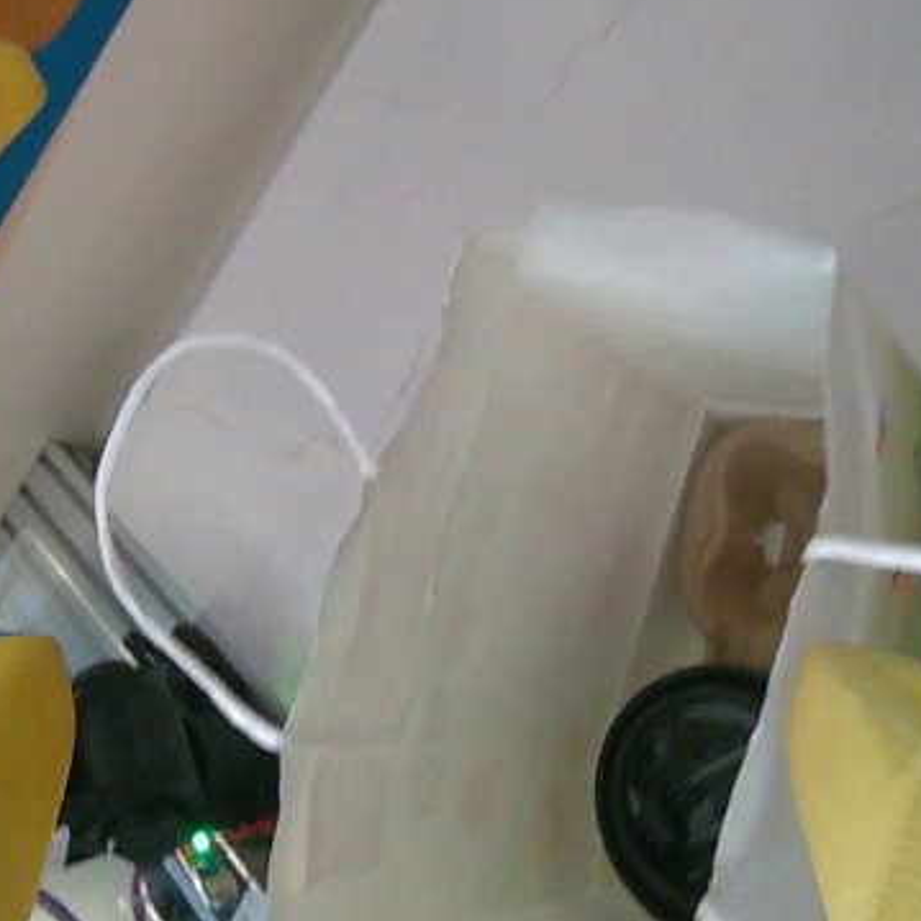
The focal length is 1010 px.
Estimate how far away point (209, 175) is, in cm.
77.5
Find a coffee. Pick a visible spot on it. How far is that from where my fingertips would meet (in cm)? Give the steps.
Where the fingertips would meet: at (430, 688), depth: about 9.4 cm
Coffee: at (678, 760), depth: about 34.6 cm
Forward = object depth - fingertip depth = 34.6 - 9.4 = 25.2 cm
Right of the fingertips: about 8.9 cm
Down from the fingertips: about 11.5 cm
Straight-line distance = sqrt(forward^2 + right^2 + down^2) = sqrt(25.2^2 + 8.9^2 + 11.5^2) = 29.1 cm
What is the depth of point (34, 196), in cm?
68.3
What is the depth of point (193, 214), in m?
0.781
